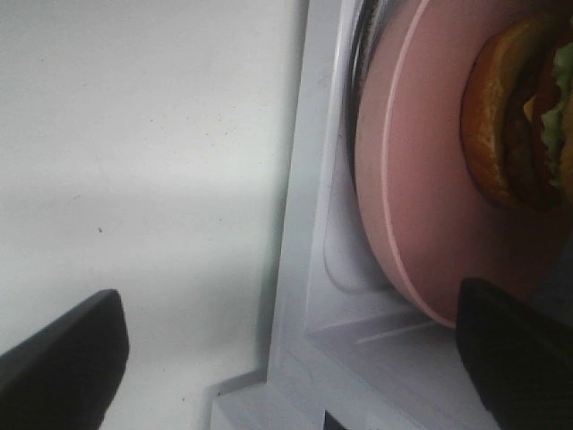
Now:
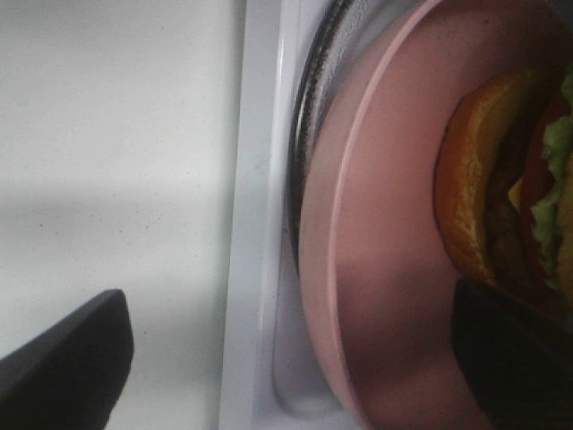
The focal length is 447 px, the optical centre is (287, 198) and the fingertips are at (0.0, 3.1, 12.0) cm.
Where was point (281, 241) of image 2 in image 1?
[337, 143]
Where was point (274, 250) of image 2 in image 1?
[331, 148]
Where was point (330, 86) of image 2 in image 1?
[384, 16]
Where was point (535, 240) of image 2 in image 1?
[543, 143]
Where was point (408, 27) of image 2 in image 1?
out of view
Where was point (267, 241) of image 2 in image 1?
[326, 140]
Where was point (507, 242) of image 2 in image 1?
[520, 150]
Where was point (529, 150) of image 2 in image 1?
[542, 71]
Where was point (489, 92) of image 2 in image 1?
[512, 29]
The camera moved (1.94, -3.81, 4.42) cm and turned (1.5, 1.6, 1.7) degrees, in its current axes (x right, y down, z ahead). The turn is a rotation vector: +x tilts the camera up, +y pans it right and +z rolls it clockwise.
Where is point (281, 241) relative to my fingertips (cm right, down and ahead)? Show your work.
In image 1: (337, 143)
Lens distortion: small
With the camera's turn undone = (337, 143) rotated by (-1.5, -1.6, -1.7) degrees = (323, 154)
Parallax in y = 154 − 241 = -87 px
Pixels from centre = 154 − 198 = -44 px
Depth = (focal length × move down − pixels from centre × move ahead) ÷ parallax = (447 × (-3.81) − (-44) × 4.42) ÷ (-87) = (-1703.07 − (-194.48)) ÷ (-87) = -1508.59 ÷ (-87) = 17.3 cm
Right of the camera = (x − centre x) × depth ÷ focal length = (281 − 287) × 17.3 ÷ 447 = -0.2 cm
Down from the camera = (y − centre y) × depth ÷ focal length = (241 − 198) × 17.3 ÷ 447 = 1.7 cm
Offset = (right, down, depth) − fingertips = (-0.2, 1.7, 17.3) − (0.0, 3.1, 12.0) = (-0.2, -1.4, 5.3) cm
If I closed now, would that point be between the fingertips? no
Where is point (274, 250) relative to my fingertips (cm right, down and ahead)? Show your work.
In image 1: (331, 148)
Lens distortion: small
With the camera's turn undone = (331, 148) rotated by (-1.5, -1.6, -1.7) degrees = (317, 159)
Parallax in y = 159 − 250 = -91 px
Pixels from centre = 159 − 198 = -39 px
Depth = (focal length × move down − pixels from centre × move ahead) ÷ parallax = (447 × (-3.81) − (-39) × 4.42) ÷ (-91) = (-1703.07 − (-172.38)) ÷ (-91) = -1530.69 ÷ (-91) = 16.8 cm
Right of the camera = (x − centre x) × depth ÷ focal length = (274 − 287) × 16.8 ÷ 447 = -0.5 cm
Down from the camera = (y − centre y) × depth ÷ focal length = (250 − 198) × 16.8 ÷ 447 = 2.0 cm
Offset = (right, down, depth) − fingertips = (-0.5, 2.0, 16.8) − (0.0, 3.1, 12.0) = (-0.5, -1.1, 4.8) cm
If I closed now, would that point be between the fingertips? no
